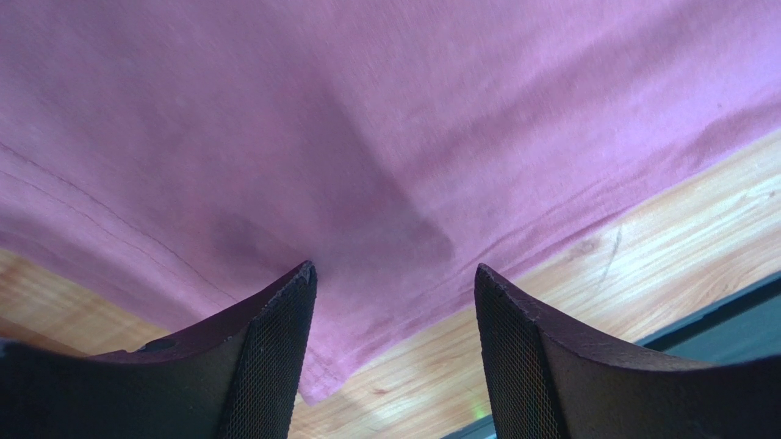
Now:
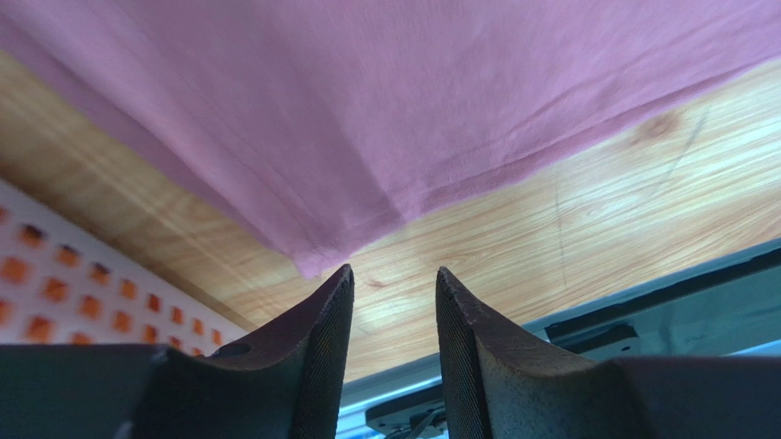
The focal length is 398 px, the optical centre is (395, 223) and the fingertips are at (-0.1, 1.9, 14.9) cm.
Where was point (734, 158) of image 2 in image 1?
[654, 255]
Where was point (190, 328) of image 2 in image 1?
out of view
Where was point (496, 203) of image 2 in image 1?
[469, 318]
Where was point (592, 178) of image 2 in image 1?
[544, 288]
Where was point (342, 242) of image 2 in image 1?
[340, 371]
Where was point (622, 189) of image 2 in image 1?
[570, 291]
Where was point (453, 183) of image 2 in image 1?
[424, 314]
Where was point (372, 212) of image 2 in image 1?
[362, 342]
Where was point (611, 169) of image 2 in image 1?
[557, 279]
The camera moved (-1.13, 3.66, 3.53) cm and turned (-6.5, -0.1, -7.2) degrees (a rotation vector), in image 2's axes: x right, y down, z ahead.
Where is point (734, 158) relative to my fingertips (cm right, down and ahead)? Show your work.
In image 1: (654, 255)
Lens distortion: small
Corrected for the turn = (654, 255) rotated by (6.5, 0.1, 7.2) degrees = (650, 242)
Disparity in x = 650 - 734 = -84 px
Pixels from centre = 650 - 395 = 255 px
Depth = (focal length * move right - pixels from centre * move ahead) / disparity = (398 * (-1.13) - 255 * 3.53) / (-84) = (-449.74 - 900.15) / (-84) = -1349.89 / (-84) = 16.1 cm
Right of the camera: about 13.9 cm
Down from the camera: about -2.7 cm
From the fingertips = (right, down, depth) - fingertips = (13.9, -2.7, 16.1) - (-0.1, 1.9, 14.9) = (14.0, -4.6, 1.2) cm
Would closing now pinch that exact spot? no
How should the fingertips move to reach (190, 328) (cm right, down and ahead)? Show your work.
In image 1: out of view, so can't triangulate
Estimated depth: about 14.9 cm
Right of the camera = (x - centre x) * depth / focal length = (190 - 395) * 14.9 / 398 = -7.7 cm
Down from the camera = (y - centre y) * depth / focal length = (328 - 223) * 14.9 / 398 = 3.9 cm
From the fingertips = (right, down, depth) - fingertips = (-7.7, 3.9, 14.9) - (-0.1, 1.9, 14.9) = (-7.6, 2.0, 0.0) cm
Would closing now pinch that exact spot? no
